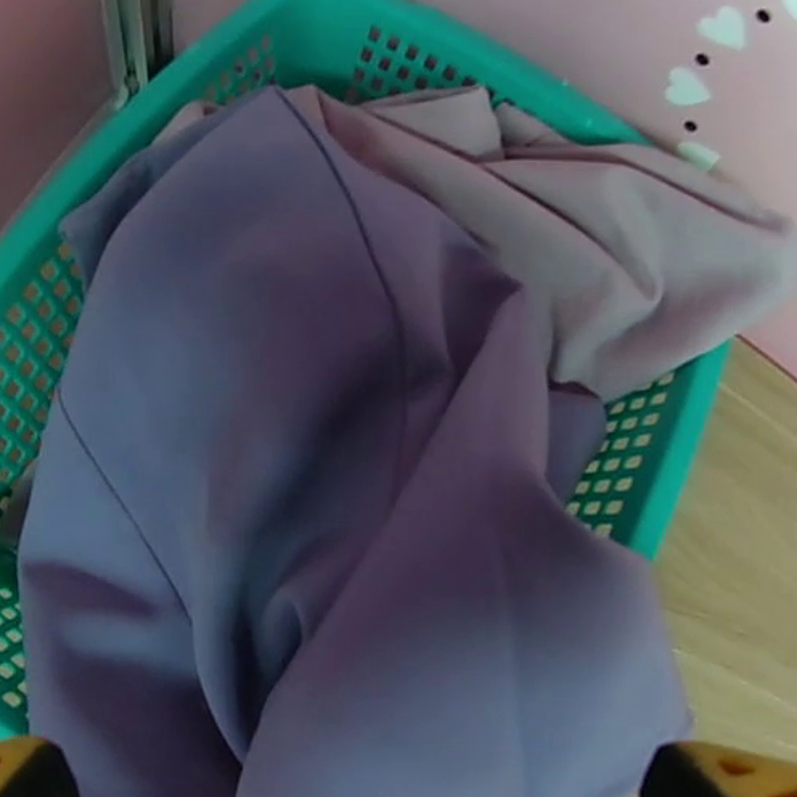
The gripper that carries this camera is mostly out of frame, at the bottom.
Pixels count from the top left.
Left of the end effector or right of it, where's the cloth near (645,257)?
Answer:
Right.
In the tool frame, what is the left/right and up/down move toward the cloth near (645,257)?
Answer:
Right: 12.2 centimeters; up: 4.2 centimeters.
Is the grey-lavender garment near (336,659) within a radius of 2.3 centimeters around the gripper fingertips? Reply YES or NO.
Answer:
NO.
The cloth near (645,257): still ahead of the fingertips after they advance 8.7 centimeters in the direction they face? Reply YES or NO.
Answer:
YES.
